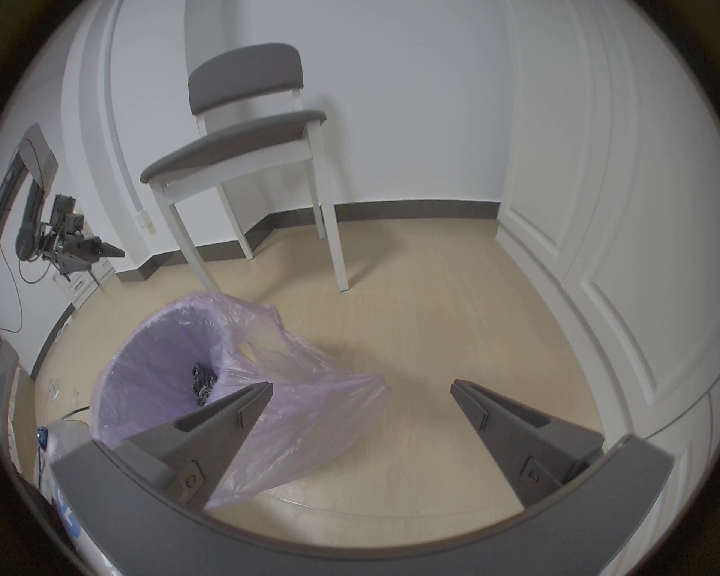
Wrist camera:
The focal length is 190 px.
* **distance camera to the point at (362, 300):** 51.6 centimetres
* **viewer distance to the point at (503, 305):** 44.1 centimetres
* **the point at (336, 211) camera range:** 90.5 centimetres
* **closer to camera (the point at (487, 338) vs the point at (476, 261)):** The point at (487, 338)
* **the point at (398, 149) farther than the point at (393, 367) by:** 32.8 centimetres
* **d(the point at (476, 261), the point at (398, 149)):** 54.6 centimetres
* **the point at (362, 300) / the point at (487, 338) distance:** 32.1 centimetres
